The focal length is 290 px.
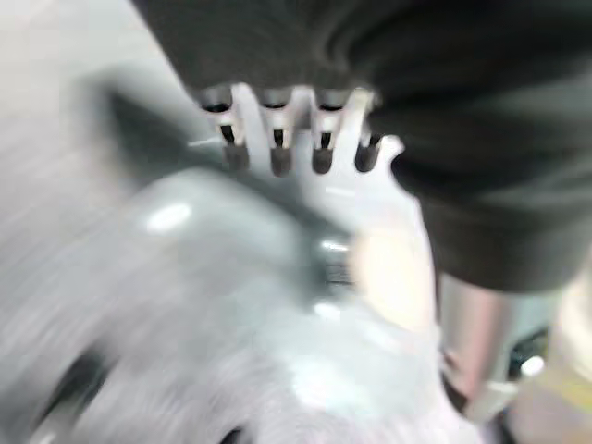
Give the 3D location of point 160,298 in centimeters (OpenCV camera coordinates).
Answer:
(-32.6, 13.7, 65.8)

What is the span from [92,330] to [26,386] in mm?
131

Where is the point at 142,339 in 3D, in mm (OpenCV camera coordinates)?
(-346, 217, 622)

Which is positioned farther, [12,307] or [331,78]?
[12,307]

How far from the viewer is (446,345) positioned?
0.205 m

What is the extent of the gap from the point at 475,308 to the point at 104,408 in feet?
2.304

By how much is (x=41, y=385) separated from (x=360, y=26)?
751mm

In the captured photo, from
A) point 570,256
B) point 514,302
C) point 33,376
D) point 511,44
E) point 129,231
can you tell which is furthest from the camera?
point 129,231

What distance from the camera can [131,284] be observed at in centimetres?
63.7

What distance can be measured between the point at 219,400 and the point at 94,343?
29.3 cm

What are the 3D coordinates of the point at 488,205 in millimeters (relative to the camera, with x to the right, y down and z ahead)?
(43, -7, 68)

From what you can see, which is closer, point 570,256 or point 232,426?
point 570,256

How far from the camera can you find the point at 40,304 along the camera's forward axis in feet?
1.813

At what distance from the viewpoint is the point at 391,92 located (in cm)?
6.3

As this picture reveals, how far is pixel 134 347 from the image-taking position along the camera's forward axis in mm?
612

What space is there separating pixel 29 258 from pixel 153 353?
0.305m

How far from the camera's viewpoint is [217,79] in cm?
9.9

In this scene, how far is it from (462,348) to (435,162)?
0.553 feet

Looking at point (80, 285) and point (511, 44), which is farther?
point (80, 285)

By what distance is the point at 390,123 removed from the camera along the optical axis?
0.226 feet

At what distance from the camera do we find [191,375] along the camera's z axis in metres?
0.653

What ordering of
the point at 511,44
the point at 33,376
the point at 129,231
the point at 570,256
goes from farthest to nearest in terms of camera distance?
the point at 129,231 → the point at 33,376 → the point at 570,256 → the point at 511,44

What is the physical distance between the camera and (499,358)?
0.184 metres
